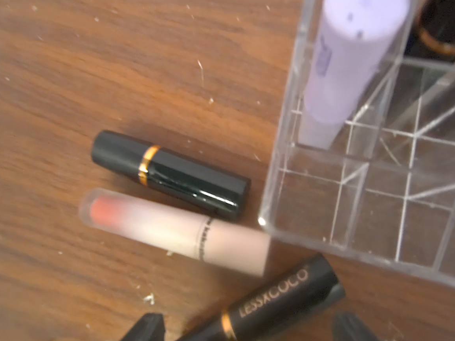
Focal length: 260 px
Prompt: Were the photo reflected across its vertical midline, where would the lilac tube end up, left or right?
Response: Left.

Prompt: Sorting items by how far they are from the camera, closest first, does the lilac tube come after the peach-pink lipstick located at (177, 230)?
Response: No.

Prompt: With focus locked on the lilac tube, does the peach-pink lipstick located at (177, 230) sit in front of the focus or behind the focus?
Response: Behind the focus.

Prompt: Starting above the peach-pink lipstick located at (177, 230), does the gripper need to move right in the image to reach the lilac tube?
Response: Yes.

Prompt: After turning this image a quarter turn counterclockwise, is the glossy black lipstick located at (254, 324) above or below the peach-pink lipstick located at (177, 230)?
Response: Above.

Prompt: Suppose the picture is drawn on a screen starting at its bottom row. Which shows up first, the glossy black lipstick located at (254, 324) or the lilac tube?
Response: The glossy black lipstick.

